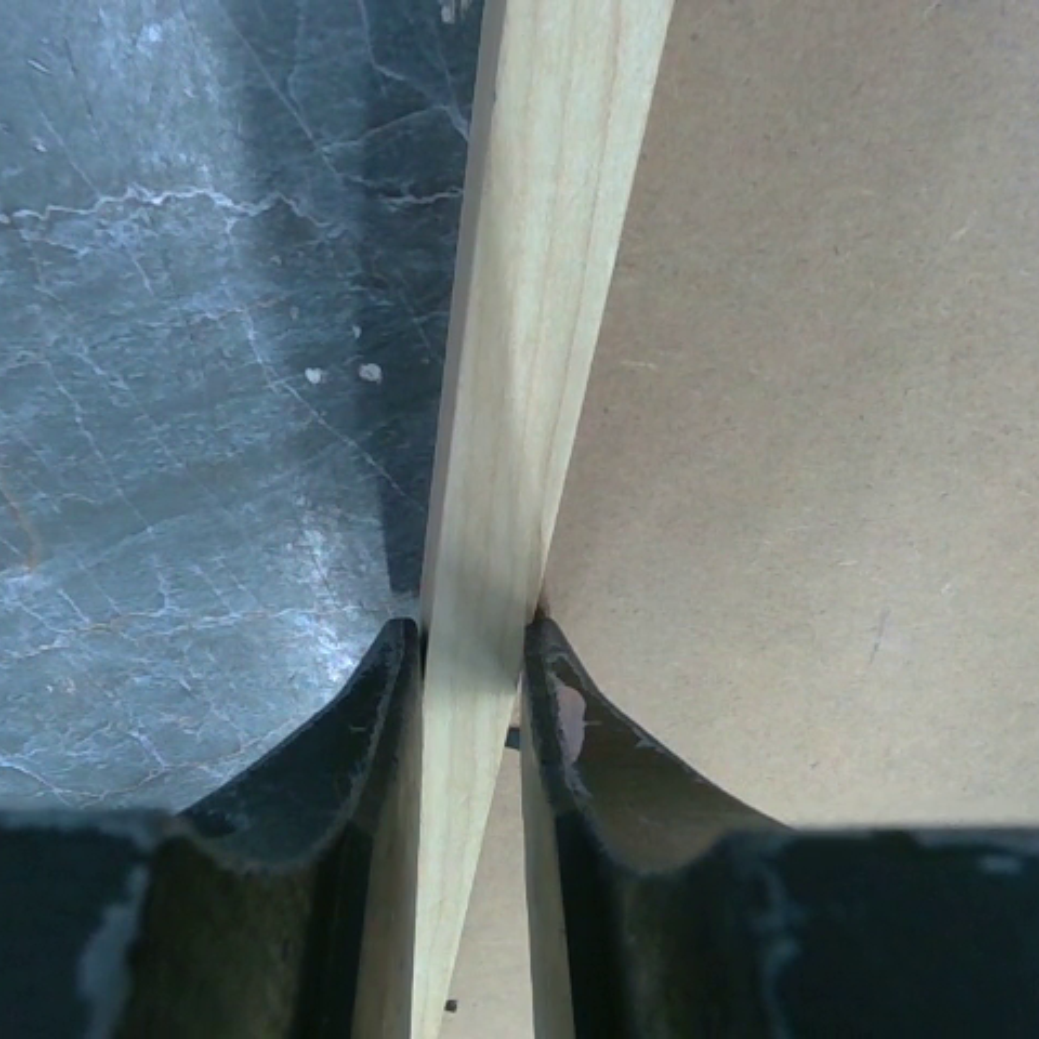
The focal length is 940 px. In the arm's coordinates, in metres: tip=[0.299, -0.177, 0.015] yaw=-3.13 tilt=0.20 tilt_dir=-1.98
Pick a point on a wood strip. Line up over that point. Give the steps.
Wood strip: pixel (568, 66)
Where the gripper would land: (472, 639)
Gap right in the image ≈ 0.011 m
Gap up in the image ≈ 0.085 m
Image right, in the arm's axes = (cos(yaw), sin(yaw)) = (cos(-3.13), sin(-3.13)) = (-1.000, -0.012)
Image up, in the arm's axes = (-sin(yaw), cos(yaw)) = (0.012, -1.000)
Move = gap right · image right + gap up · image up = 0.011 · (-1.000, -0.012) + 0.085 · (0.012, -1.000) = (-0.010, -0.085) m
Goal = tip + move = (0.299, -0.177) + (-0.010, -0.085) = (0.289, -0.262) m
Length of the move = √((-0.010)² + (-0.085)²) = 0.086 m
Lined up to begin with (within 0.02 m)? 0.086 ≥ 0.02, so no
